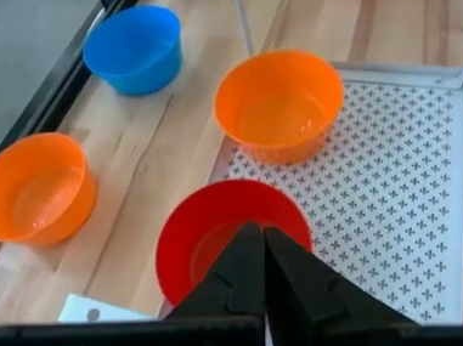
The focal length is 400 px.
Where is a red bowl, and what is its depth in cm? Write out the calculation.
Pixel: (229, 204)
Edge pixels: (156, 260), (294, 203)
Apparent span = sqrt((294 - 156)^2 + (260 - 203)^2) = 149 px
Actual span ≈ 11.6 cm
Distance from the camera = focal length * actual span / apparent span = 400 * 11.6 / 149 = 31.1 cm
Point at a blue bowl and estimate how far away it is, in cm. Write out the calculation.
Pixel: (131, 54)
Edge pixels: (82, 54), (179, 47)
Apparent span = sqrt((179 - 82)^2 + (54 - 47)^2) = 97 px
Actual span ≈ 11.6 cm
Distance from the camera = focal length * actual span / apparent span = 400 * 11.6 / 97 = 47.8 cm
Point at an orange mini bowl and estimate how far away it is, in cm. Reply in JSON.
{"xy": [280, 92], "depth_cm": 41.3}
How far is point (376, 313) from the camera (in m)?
0.061
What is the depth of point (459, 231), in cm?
31.0
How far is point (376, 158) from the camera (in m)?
0.359
